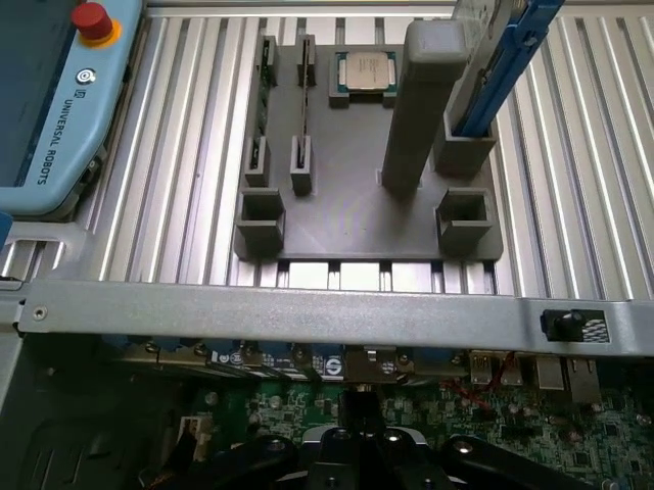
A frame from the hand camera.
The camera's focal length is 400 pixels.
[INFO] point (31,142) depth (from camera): 32 cm
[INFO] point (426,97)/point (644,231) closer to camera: point (426,97)
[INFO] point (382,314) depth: 12 cm
